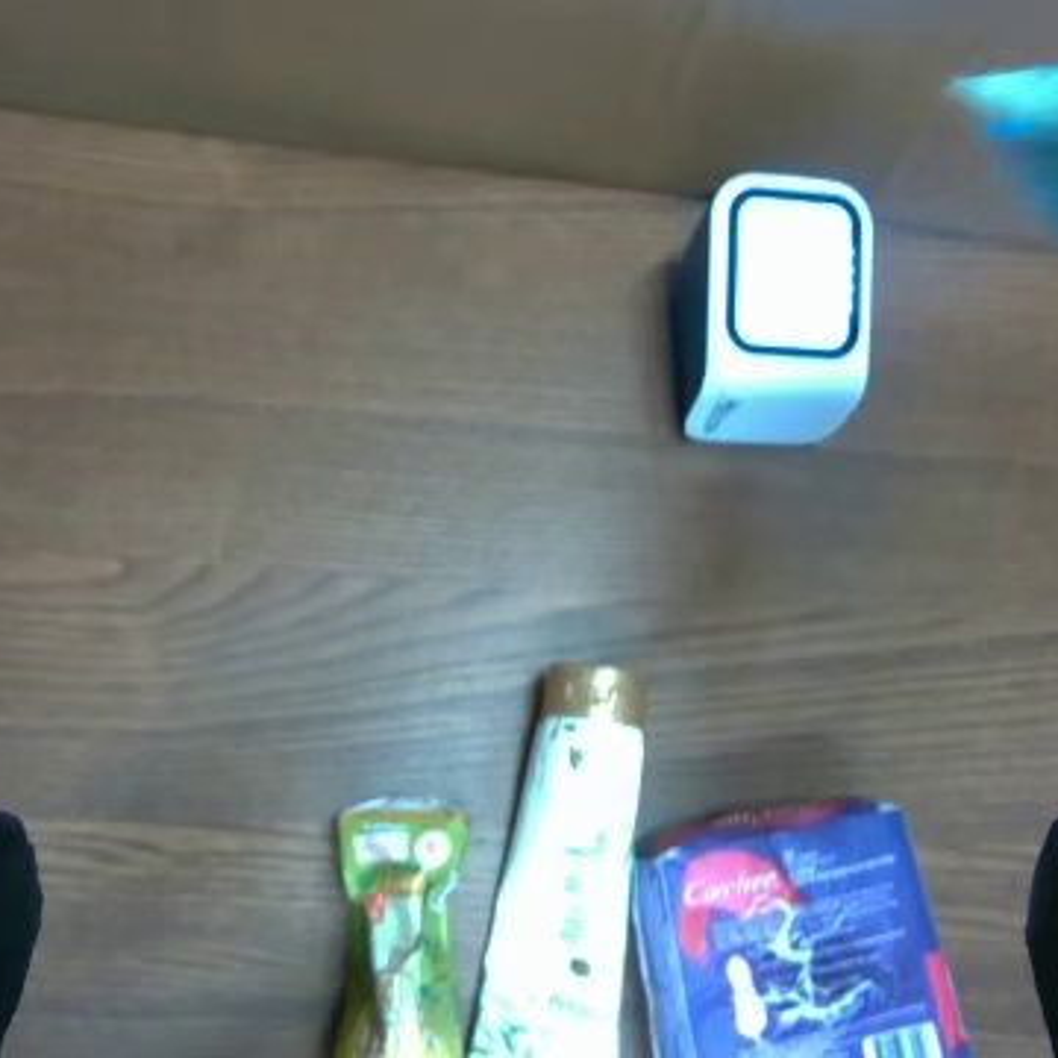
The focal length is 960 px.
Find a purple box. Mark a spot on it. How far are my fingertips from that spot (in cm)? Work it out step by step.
Where the fingertips would meet: pixel (512, 869), depth ≈ 9.5 cm
Purple box: pixel (794, 968), depth ≈ 39.7 cm
Ahead = object depth - fingertip depth = 39.7 - 9.5 = 30.2 cm
Right of the fingertips ≈ 11.5 cm
Down from the fingertips ≈ 14.9 cm
Total distance = √(ahead² + right² + down²) = √(30.2² + 11.5² + 14.9²) = 35.6 cm
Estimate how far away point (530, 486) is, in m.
0.51
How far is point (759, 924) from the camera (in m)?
0.40
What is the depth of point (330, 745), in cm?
45.2
